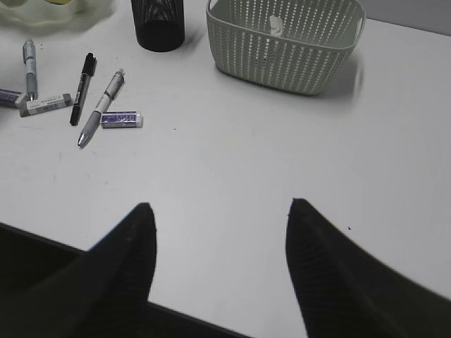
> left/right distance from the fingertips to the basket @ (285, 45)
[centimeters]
Best guess: 8.3 centimeters right.
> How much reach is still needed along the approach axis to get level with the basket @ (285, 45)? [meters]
Approximately 0.343 meters.
